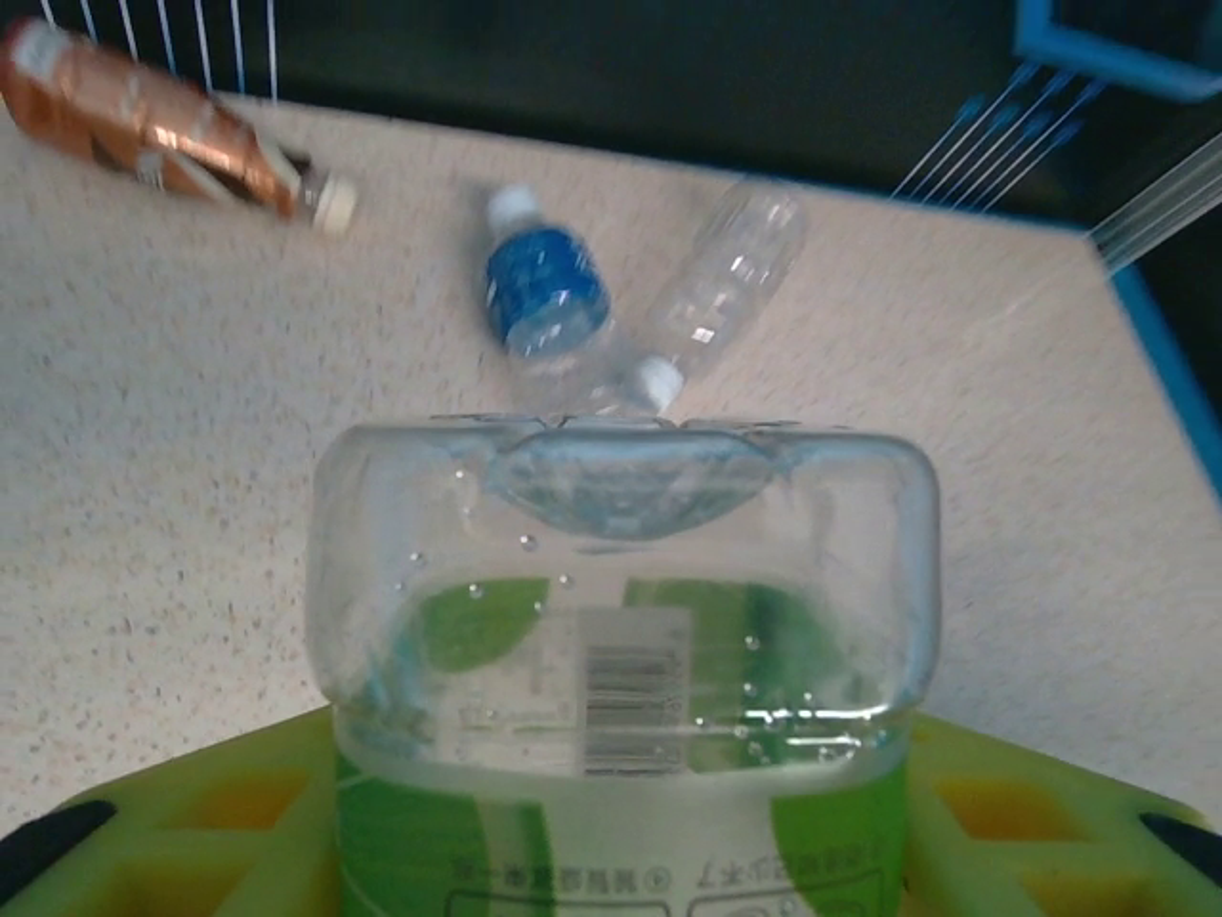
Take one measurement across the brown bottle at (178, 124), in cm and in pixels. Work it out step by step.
Physical span ~ 5.3 cm
Opposite edges: (153, 185), (194, 88)
Span in the image = sqrt((194 - 153)**2 + (185 - 88)**2) = 105 px
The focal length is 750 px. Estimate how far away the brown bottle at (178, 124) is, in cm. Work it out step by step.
Depth = focal length * physical span / span in the image = 750 * 5.3 / 105 = 37.9 cm
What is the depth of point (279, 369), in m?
0.39
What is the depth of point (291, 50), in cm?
44.1
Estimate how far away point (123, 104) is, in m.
0.35
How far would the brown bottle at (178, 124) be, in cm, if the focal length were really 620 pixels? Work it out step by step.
Depth = focal length * physical span / span in the image = 620 * 5.3 / 105 = 31.3 cm
